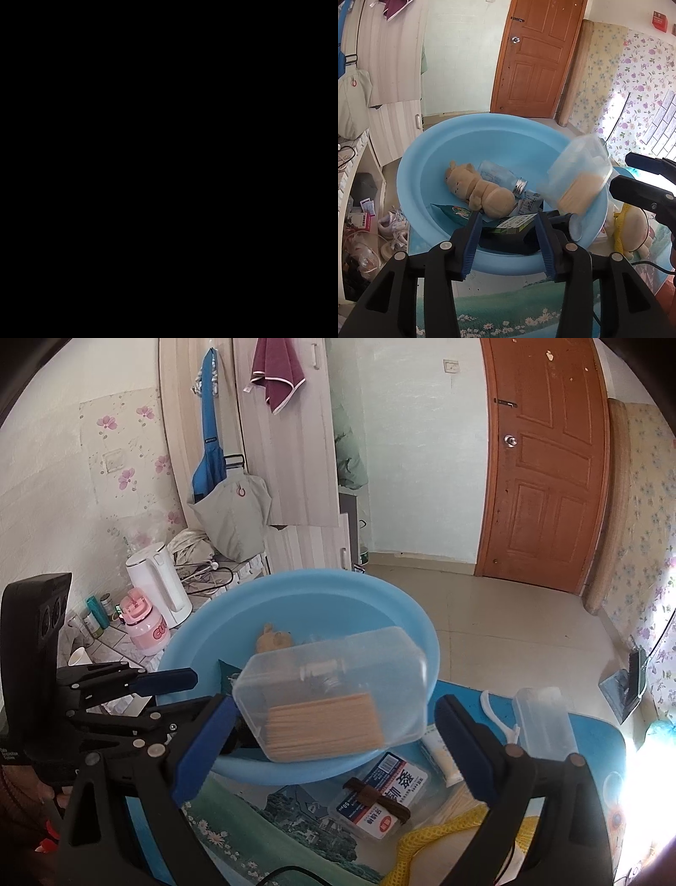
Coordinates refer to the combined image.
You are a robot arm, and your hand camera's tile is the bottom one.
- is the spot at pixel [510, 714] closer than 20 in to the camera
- Yes.
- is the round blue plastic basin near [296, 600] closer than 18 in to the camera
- Yes.
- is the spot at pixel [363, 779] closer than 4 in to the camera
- No.
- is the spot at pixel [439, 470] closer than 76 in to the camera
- Yes.
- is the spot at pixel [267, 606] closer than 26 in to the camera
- Yes.
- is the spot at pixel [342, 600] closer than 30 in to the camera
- Yes.
